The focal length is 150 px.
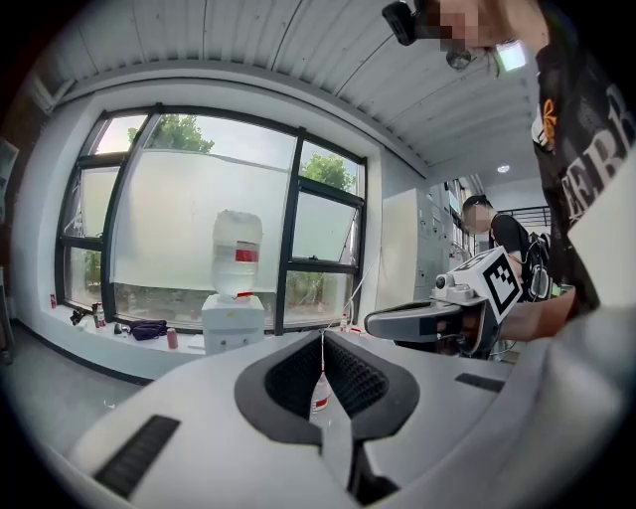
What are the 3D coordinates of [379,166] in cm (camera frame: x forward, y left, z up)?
(160.4, -71.5, 109.6)

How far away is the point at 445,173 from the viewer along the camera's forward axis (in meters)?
1.86

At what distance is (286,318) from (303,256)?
65.9 centimetres

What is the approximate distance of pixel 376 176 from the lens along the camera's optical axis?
1.65 meters

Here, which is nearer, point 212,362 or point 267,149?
point 212,362

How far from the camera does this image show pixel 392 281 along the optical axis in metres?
1.37

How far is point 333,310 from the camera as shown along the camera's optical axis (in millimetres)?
1722

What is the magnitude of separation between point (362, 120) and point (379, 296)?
198.6 centimetres

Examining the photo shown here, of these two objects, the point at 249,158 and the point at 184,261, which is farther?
the point at 249,158

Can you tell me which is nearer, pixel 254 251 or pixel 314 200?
pixel 254 251

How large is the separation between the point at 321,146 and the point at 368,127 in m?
0.60

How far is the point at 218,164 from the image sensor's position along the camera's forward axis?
111.9 cm

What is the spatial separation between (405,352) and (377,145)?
2194 mm

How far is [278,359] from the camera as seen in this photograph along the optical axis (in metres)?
0.07

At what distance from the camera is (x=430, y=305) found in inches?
6.25

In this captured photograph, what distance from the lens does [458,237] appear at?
149.19 inches

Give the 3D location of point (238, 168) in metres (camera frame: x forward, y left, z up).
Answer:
(1.207, 0.776, 0.836)

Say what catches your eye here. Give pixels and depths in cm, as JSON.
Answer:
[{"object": "dispenser", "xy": [234, 323], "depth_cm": 63.1}]
